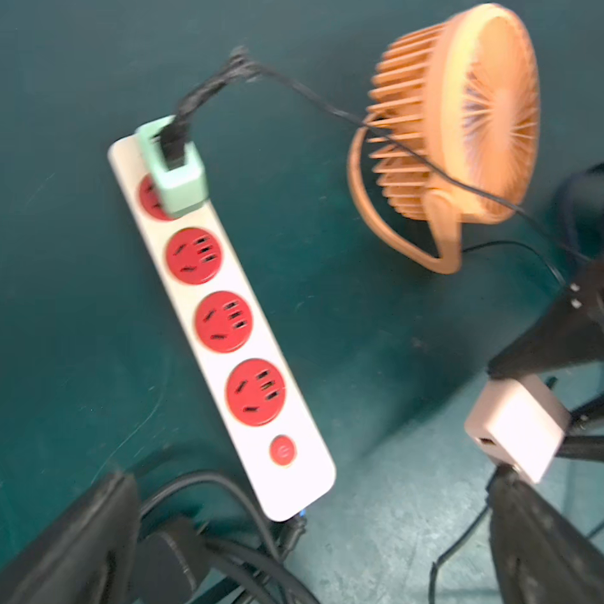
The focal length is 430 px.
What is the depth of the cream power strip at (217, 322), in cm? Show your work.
Physical size ≈ 4.6 cm
Endpoints: (187, 337), (258, 304)
Apparent size = √((258 − 187)² + (337 − 304)²) = 78 px
Distance = focal length × physical size ÷ apparent size = 430 × 4.6 ÷ 78 = 25.4 cm
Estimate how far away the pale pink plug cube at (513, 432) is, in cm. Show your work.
Physical size ≈ 4.5 cm
Endpoints: (496, 461), (543, 383)
Apparent size = √((543 − 496)² + (461 − 383)²) = 91 px
Distance = focal length × physical size ÷ apparent size = 430 × 4.5 ÷ 91 = 21.3 cm
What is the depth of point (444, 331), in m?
0.320
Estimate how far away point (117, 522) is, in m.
0.091
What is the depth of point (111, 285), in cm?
28.5
